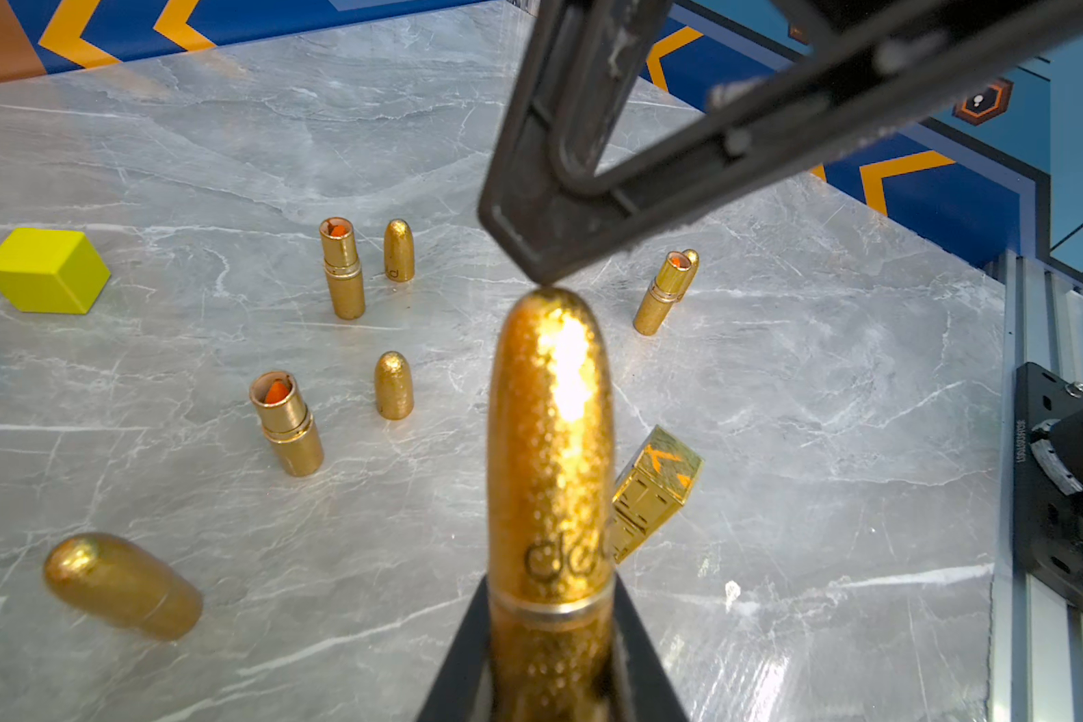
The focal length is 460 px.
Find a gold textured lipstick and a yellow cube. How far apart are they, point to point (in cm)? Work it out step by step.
Gold textured lipstick: at (550, 391), depth ≈ 6.3 cm
Yellow cube: at (44, 268), depth ≈ 22.3 cm
Gap in the image plane ≈ 24.9 cm
Depth gap = 22.3 - 6.3 = 16.0 cm
Distance = √(gap in the image plane² + depth gap²) = √(24.9² + 16.0²) = 29.6 cm
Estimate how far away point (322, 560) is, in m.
0.201
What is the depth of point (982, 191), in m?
0.512
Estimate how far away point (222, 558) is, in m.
0.194
